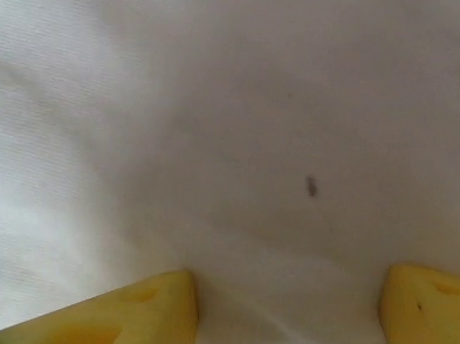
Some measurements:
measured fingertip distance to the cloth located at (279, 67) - 4.6 centimeters.
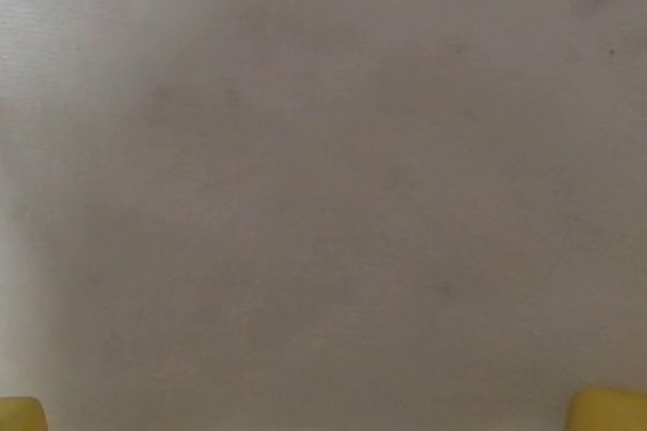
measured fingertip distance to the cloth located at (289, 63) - 4.4 centimeters.
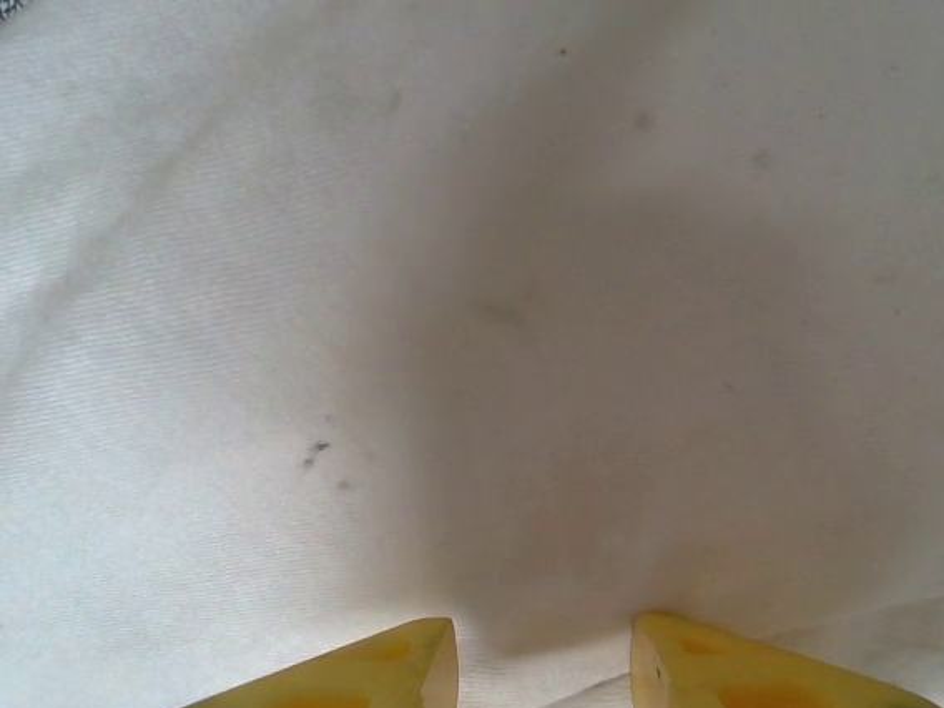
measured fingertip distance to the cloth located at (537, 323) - 4.6 centimeters.
